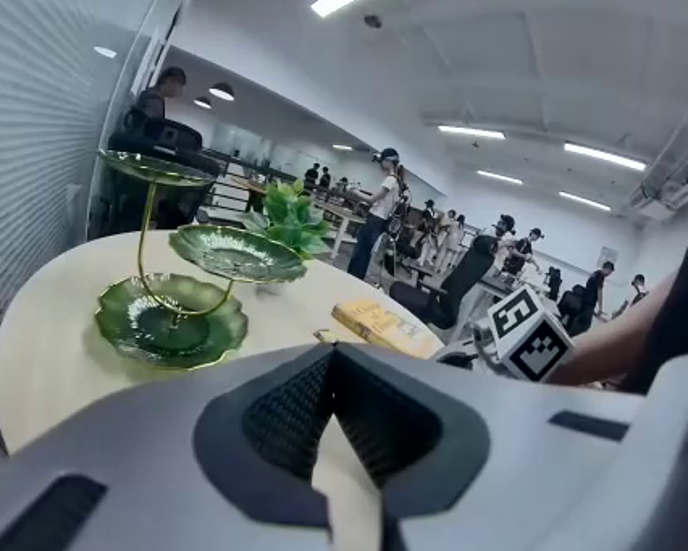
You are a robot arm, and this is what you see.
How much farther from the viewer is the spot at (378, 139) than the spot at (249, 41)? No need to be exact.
2.2 metres
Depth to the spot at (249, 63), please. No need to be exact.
2.4 metres
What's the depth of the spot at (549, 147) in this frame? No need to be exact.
3.5 metres
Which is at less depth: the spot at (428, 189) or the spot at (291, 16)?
the spot at (291, 16)
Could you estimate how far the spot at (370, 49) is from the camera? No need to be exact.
2.9 metres
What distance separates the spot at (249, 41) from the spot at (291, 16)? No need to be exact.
0.8 metres
